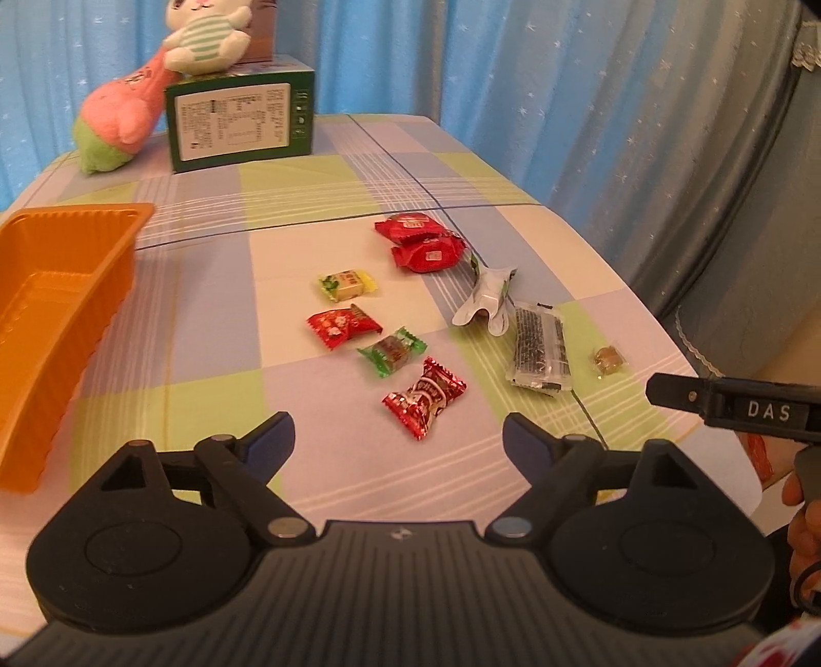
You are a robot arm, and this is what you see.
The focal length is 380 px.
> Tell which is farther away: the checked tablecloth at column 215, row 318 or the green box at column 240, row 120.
the green box
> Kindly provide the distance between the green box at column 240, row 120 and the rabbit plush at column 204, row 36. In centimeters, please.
about 13.8 cm
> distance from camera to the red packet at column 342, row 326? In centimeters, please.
about 26.9 cm
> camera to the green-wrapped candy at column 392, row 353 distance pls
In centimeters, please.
about 26.1 cm
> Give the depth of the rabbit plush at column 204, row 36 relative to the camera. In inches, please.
about 13.4 in
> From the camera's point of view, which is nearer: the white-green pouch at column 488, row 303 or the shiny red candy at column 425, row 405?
the shiny red candy
